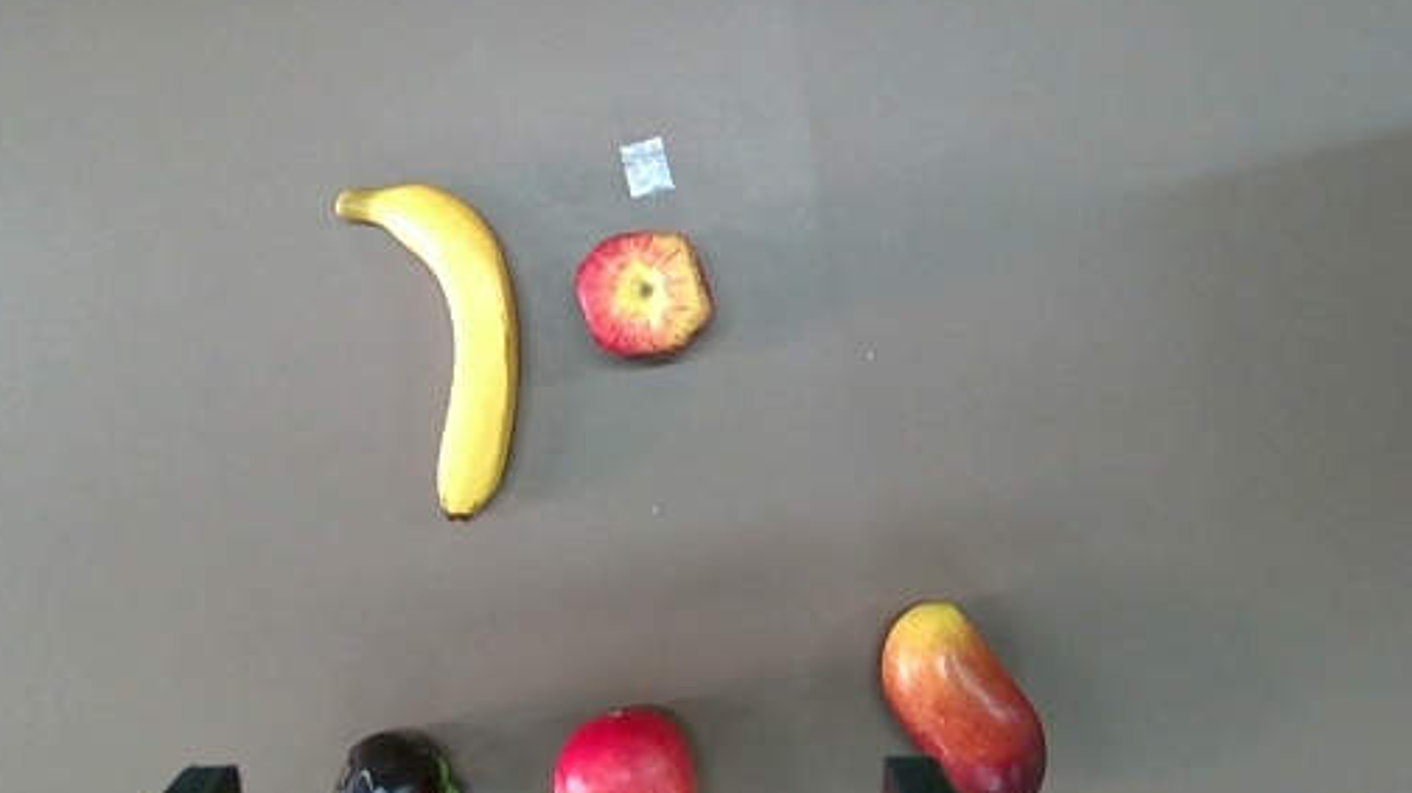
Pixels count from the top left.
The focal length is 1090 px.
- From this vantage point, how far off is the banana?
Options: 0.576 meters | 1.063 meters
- 0.576 meters
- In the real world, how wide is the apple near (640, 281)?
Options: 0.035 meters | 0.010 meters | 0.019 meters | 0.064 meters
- 0.064 meters
